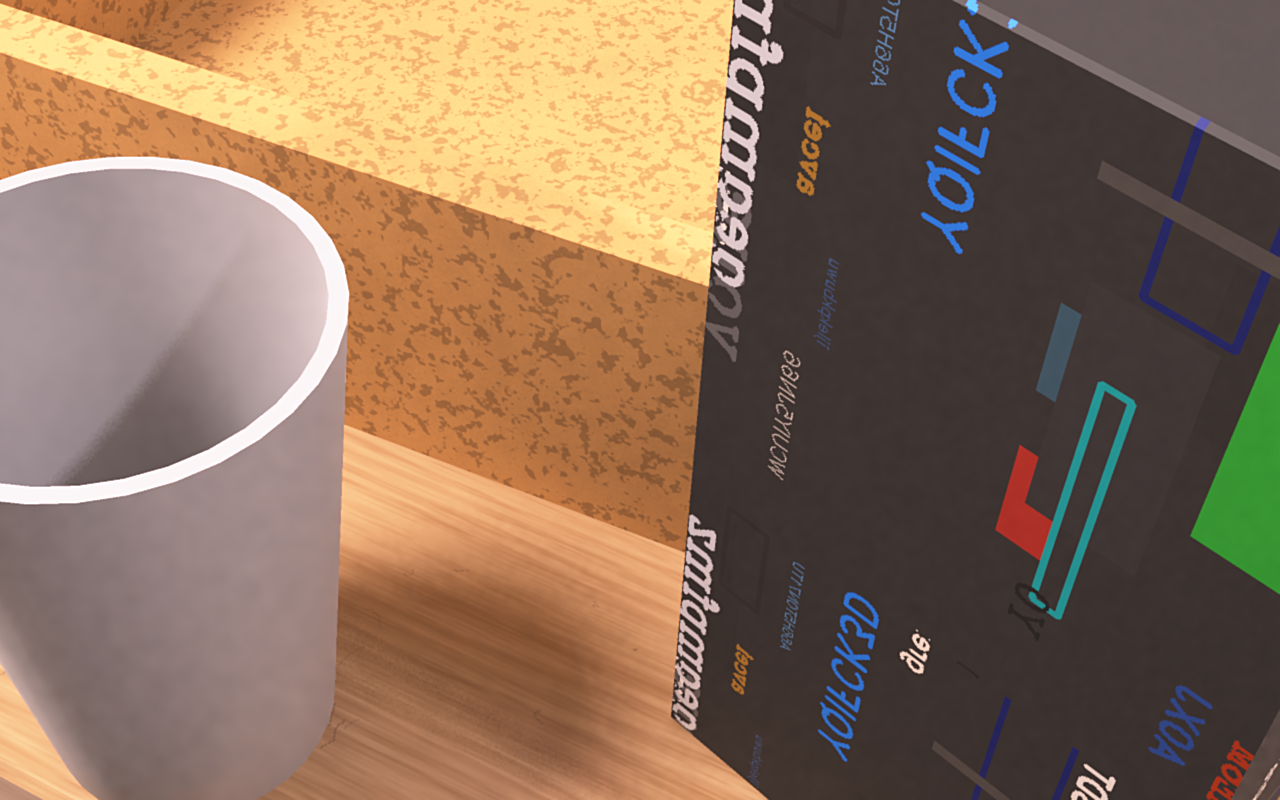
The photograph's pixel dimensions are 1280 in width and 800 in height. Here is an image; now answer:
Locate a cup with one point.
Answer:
(203, 552)

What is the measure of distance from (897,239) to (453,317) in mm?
143

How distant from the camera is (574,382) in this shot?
337 millimetres

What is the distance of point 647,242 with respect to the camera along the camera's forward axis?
12.26 inches

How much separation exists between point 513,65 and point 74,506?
26.6cm

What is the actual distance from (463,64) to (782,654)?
0.239m

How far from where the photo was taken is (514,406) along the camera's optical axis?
1.147 feet

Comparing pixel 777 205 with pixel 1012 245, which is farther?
pixel 777 205

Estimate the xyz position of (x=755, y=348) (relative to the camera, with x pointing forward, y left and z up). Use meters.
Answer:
(0.248, -0.017, 0.007)

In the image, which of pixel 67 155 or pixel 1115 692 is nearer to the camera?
pixel 1115 692

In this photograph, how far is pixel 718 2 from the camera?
0.496 meters

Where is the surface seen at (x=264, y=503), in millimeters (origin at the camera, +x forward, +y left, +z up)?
(251, 55, -15)

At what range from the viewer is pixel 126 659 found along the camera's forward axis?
264 mm

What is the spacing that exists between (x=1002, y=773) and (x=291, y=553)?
114 mm

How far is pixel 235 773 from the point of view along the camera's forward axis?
302mm

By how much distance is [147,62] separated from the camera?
344mm

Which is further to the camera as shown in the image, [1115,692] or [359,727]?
[359,727]

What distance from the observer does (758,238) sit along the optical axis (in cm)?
23.4
